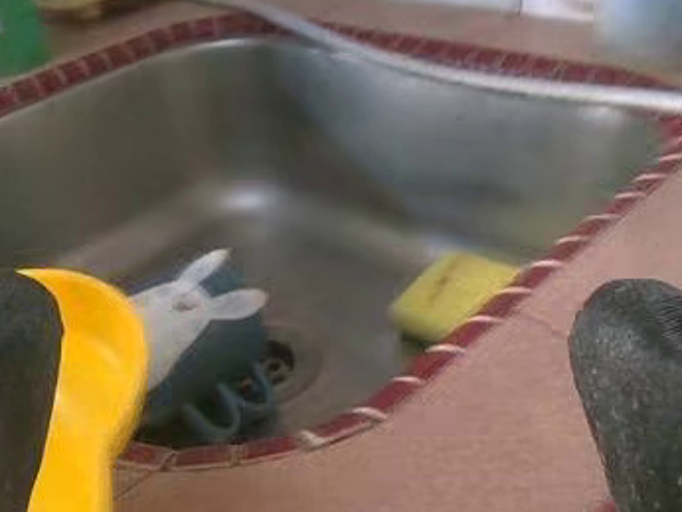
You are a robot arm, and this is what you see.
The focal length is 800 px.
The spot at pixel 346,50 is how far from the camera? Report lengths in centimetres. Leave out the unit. 53.2
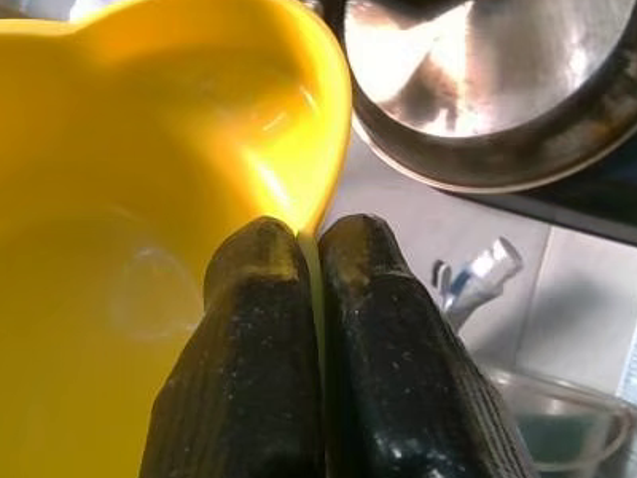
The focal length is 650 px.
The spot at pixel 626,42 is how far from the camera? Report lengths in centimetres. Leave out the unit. 44.3
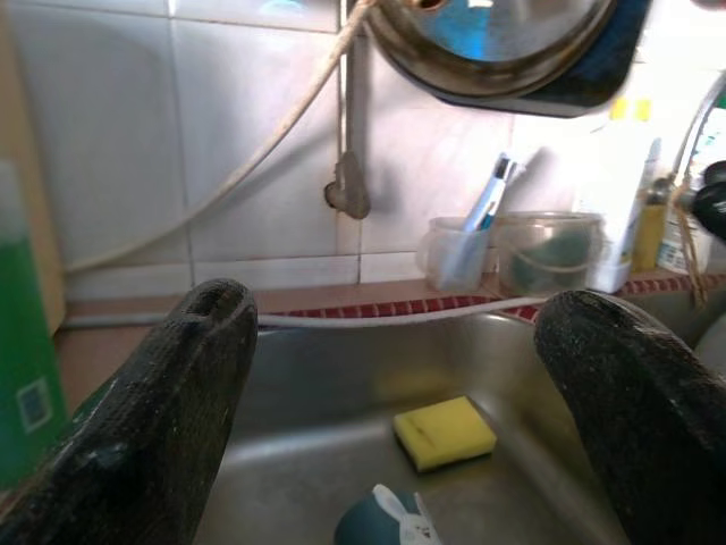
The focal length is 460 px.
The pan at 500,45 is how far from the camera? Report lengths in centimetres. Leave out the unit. 44.1
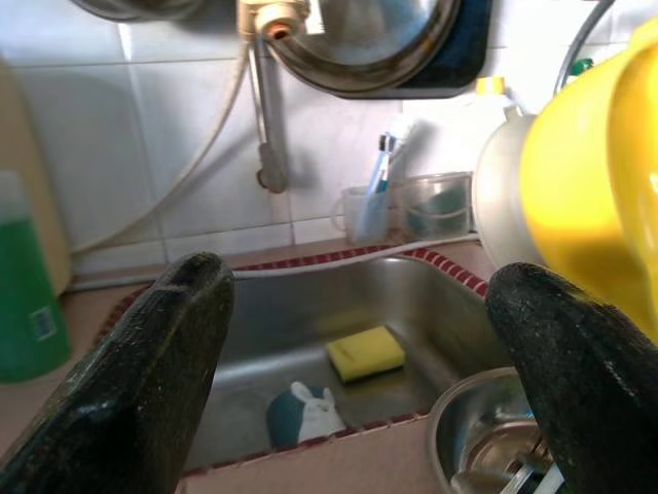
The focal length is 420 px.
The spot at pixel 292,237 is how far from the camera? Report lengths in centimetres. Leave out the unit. 65.5
